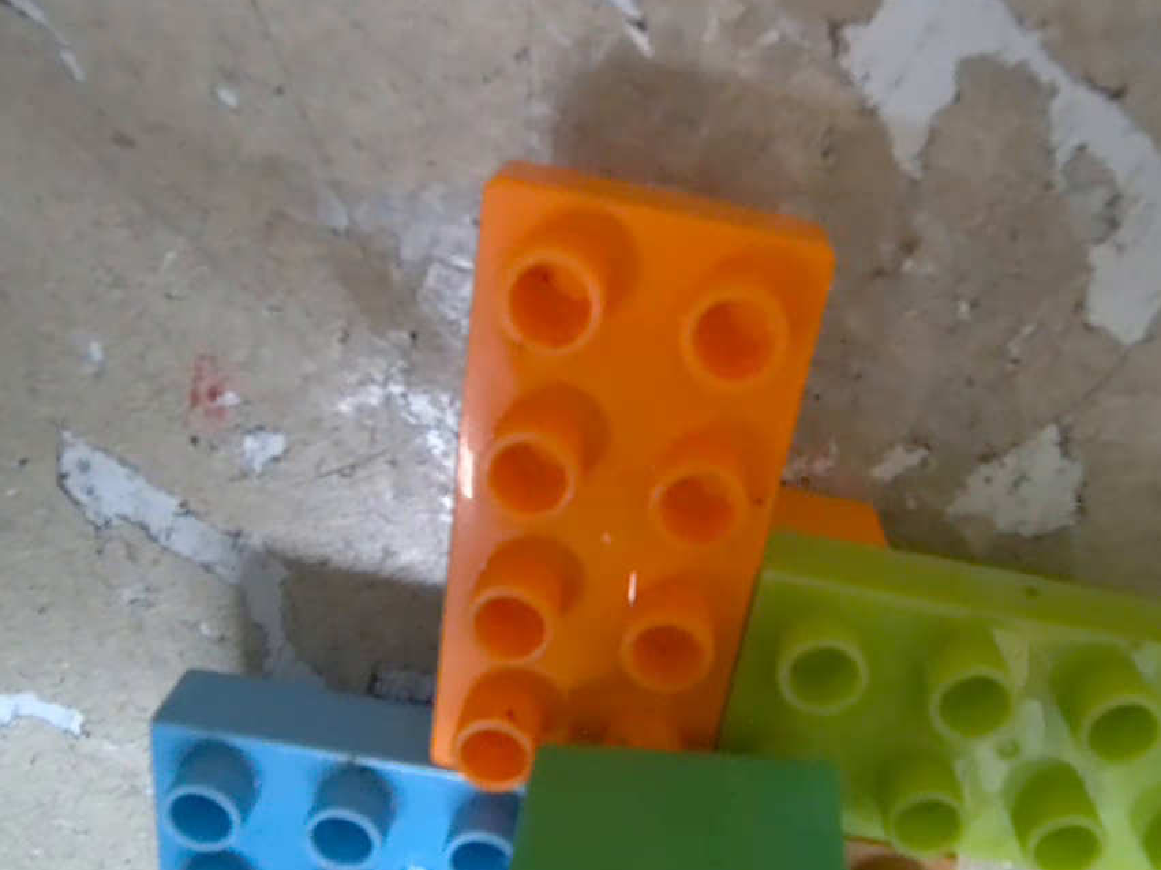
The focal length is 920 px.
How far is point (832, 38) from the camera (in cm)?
9.2
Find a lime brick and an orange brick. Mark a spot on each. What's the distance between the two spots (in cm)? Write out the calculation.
Lime brick: pixel (1070, 730), depth: about 9.9 cm
Orange brick: pixel (643, 333), depth: about 8.5 cm
Offset across the image: about 5.9 cm
Depth offset = 9.9 - 8.5 = 1.4 cm
Straight-line distance = sqrt(offset across the image^2 + depth offset^2) = sqrt(5.9^2 + 1.4^2) = 6.1 cm
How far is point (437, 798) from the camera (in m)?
0.109
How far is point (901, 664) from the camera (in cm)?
9.7
